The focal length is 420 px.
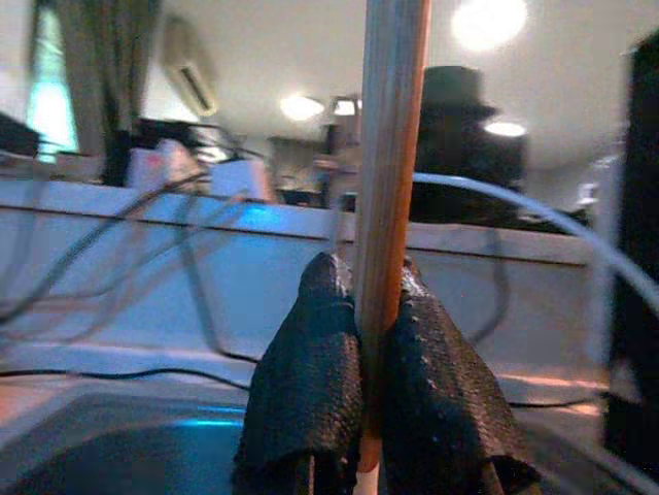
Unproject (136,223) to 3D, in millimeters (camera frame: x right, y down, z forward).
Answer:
(-236, -24, 505)

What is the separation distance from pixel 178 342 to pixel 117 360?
75 millimetres

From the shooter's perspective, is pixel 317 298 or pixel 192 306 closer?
pixel 317 298

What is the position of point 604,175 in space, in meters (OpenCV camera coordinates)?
(0.314, -0.075, 0.459)

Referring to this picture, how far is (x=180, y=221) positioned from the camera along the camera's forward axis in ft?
1.653

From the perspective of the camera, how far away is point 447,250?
0.517 m

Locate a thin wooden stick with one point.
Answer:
(390, 156)

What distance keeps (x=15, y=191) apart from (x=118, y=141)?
0.461 feet

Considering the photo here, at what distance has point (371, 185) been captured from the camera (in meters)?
0.068

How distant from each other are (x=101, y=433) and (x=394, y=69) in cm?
44.3

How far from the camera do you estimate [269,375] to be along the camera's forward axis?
2.47 inches

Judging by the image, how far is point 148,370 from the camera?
51.1 cm

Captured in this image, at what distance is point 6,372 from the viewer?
47.2 centimetres

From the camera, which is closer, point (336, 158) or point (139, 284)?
point (336, 158)

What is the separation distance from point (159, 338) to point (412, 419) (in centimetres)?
52.3

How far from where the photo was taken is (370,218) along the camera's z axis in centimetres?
6.9

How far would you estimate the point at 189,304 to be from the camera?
20.50 inches

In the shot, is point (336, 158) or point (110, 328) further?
point (110, 328)
